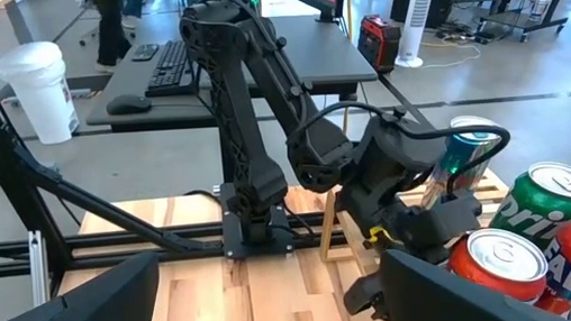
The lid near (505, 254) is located 264 millimeters from the end effector's fingertips.
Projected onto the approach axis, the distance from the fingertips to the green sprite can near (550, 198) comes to 220 millimeters.
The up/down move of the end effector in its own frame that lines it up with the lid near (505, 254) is 82 millimeters down.
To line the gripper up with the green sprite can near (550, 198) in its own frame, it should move 280 millimeters right and 60 millimeters down.
